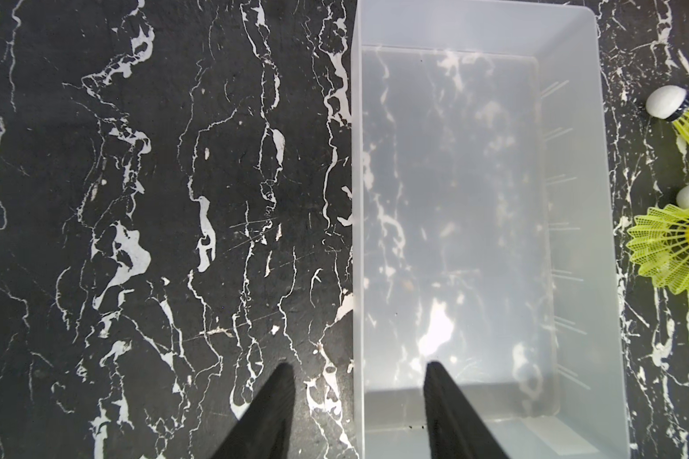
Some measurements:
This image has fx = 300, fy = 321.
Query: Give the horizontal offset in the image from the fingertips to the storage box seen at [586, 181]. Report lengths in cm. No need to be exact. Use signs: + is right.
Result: 17
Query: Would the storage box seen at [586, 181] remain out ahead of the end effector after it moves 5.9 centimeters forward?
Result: Yes.
